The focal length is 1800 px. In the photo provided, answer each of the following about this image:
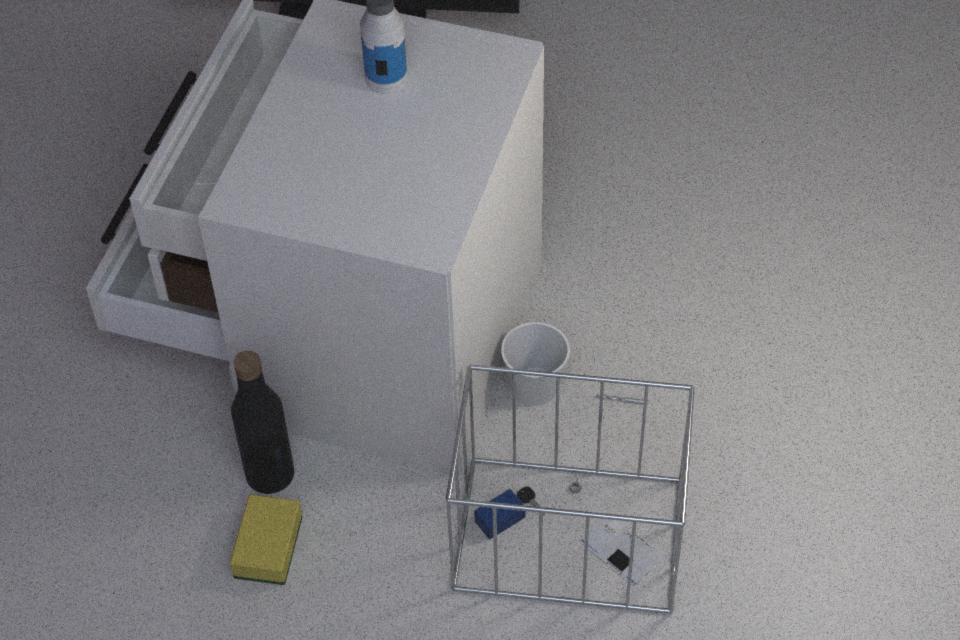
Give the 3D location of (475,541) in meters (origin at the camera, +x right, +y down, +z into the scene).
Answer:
(-0.005, 0.262, 2.136)

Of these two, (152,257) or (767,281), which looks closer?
(152,257)

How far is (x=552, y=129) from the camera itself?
2.54m

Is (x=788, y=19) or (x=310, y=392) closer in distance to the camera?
(x=310, y=392)

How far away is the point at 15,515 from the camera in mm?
2170

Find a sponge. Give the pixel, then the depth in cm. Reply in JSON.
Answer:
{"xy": [266, 539], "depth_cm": 210.2}

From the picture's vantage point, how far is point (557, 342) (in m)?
2.24

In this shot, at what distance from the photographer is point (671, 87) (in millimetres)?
2587

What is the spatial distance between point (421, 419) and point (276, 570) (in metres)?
0.24

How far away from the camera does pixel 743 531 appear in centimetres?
213.7

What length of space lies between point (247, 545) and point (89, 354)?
385 millimetres

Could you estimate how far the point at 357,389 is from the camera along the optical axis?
6.913 feet

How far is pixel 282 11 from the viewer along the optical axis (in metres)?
2.69

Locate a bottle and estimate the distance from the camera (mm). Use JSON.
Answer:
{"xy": [383, 47], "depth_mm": 1988}

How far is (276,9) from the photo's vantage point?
2702 millimetres

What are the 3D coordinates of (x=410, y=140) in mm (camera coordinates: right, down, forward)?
(-77, -199, 2000)

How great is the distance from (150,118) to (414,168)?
28.57 inches

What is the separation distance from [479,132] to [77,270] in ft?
2.23

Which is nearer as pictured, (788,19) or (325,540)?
(325,540)
